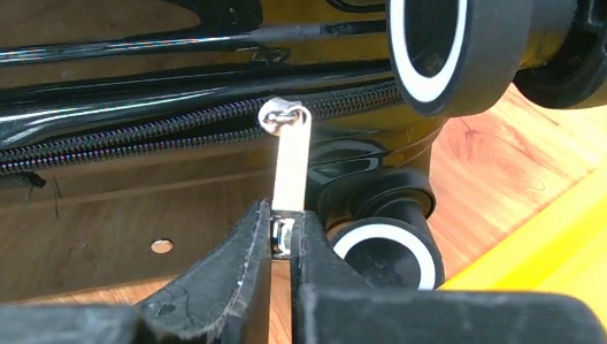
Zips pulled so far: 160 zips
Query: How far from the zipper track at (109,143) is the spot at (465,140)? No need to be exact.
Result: 237 millimeters
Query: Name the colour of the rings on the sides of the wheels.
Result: The rings are white.
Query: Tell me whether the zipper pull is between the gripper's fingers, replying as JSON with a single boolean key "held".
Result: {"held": true}
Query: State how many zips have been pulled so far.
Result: 160 zips
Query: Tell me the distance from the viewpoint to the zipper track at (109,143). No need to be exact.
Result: 186 millimeters
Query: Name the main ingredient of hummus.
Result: Chickpeas
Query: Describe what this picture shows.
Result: A gripper holds the metal pull of a zipper on a shiny black suitcase with black wheels, lying on a wooden floor with something yellow at the lower right.
